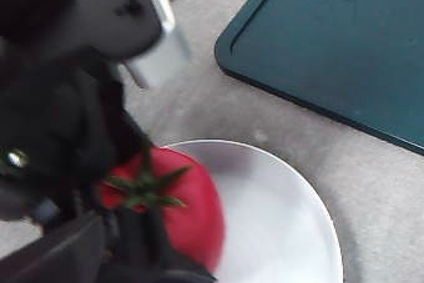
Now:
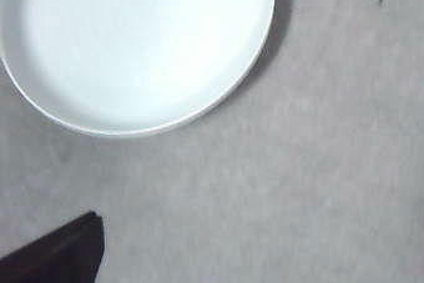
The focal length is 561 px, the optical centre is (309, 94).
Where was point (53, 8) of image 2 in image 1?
out of view
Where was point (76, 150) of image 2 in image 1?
out of view
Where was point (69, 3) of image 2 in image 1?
hidden
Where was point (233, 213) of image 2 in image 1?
out of view
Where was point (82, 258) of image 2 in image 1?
on the gripper
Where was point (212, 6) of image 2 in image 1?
out of view
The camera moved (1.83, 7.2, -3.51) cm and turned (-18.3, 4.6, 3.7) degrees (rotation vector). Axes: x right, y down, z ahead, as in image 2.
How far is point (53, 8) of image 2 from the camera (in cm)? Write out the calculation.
Match in image 1: out of view, so can't triangulate
Depth by eye ≈ 38.4 cm
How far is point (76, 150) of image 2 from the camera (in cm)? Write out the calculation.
Match in image 1: out of view, so can't triangulate
Depth by eye ≈ 36.0 cm
